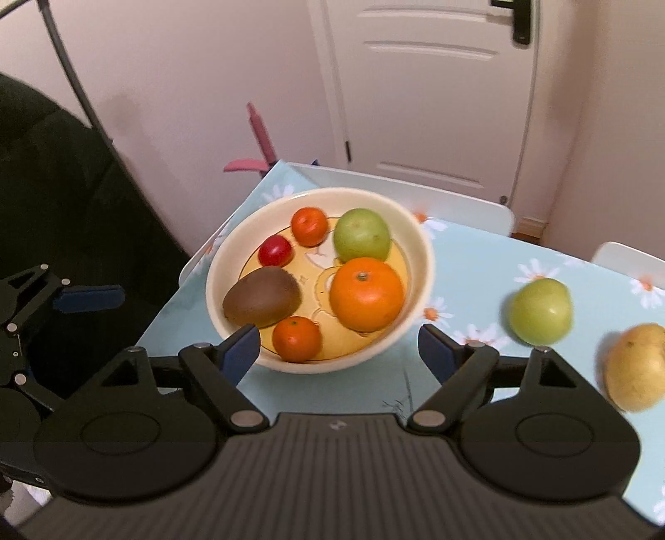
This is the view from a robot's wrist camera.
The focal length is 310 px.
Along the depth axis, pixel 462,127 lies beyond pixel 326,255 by 730 mm.
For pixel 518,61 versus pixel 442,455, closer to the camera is pixel 442,455.
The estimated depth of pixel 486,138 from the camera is 1015 mm.
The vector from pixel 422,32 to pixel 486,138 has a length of 462 mm.
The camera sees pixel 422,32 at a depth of 829 mm.
